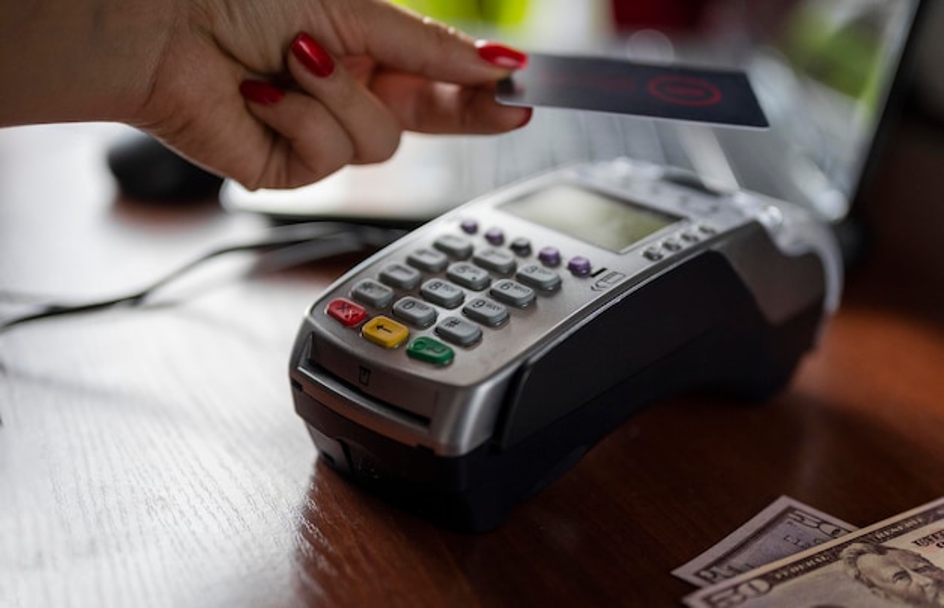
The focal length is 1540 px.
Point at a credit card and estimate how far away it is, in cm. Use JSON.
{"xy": [635, 89], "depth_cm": 52.8}
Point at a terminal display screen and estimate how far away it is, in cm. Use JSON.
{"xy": [590, 216], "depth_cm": 52.5}
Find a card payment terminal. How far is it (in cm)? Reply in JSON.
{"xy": [552, 331], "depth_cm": 45.3}
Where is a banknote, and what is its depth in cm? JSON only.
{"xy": [763, 542], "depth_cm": 46.0}
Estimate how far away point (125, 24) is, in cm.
49.6
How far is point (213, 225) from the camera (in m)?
0.672
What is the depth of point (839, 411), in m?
0.539
